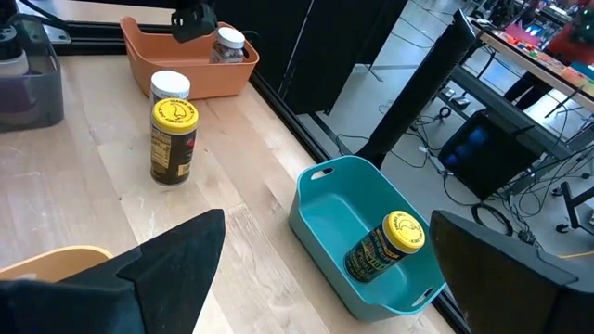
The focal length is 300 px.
1. how far away is the spot at x=255, y=34 from the camera in this shot
Roughly is fine.
roughly 678 mm
2. depth check: the spot at x=260, y=19 vs the spot at x=526, y=250, which is farther
the spot at x=260, y=19
3. Estimate, in the real 3D scene, the distance from the spot at x=541, y=224 to the spot at x=255, y=34. Roughly is fine.
roughly 2584 mm
4. What's the depth of the spot at x=85, y=175 in this frame? Roughly is fine.
roughly 362 mm
5. From the camera, how far is the spot at x=541, y=224? Roughly is fine.
roughly 2242 mm
6. How much farther than the spot at x=285, y=187 is the spot at x=469, y=194 from the camera? Roughly is fine.
roughly 1722 mm
7. Please give distance of the spot at x=526, y=250 from the spot at x=285, y=187. Roughly is fine.
roughly 400 mm
8. Taking depth into account, what's the distance between the spot at x=469, y=194 and the spot at x=85, y=175? Roughly is fine.
roughly 2371 mm
